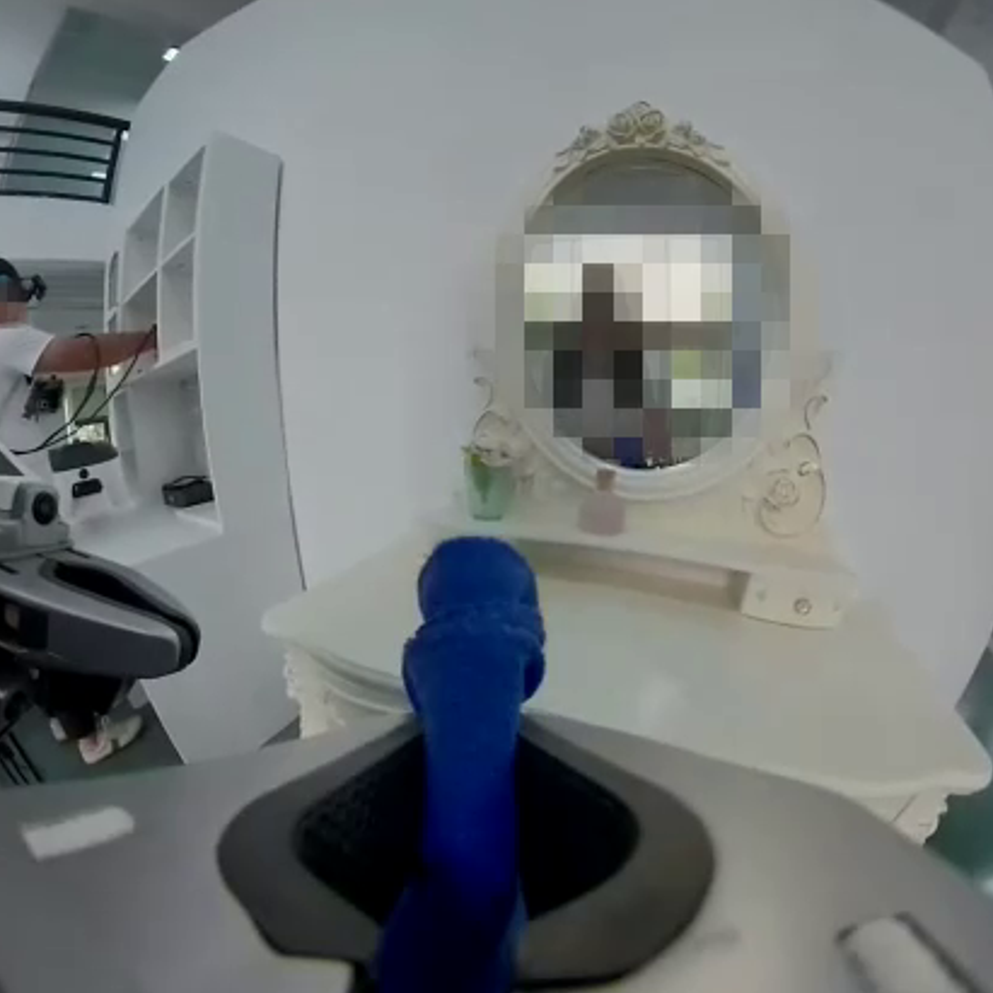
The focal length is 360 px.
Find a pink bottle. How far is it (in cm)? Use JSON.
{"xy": [602, 515], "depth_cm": 58.1}
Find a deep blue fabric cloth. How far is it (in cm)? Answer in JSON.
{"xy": [474, 660], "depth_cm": 8.6}
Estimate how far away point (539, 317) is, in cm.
62.1
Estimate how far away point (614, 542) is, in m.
0.56
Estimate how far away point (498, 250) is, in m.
0.57
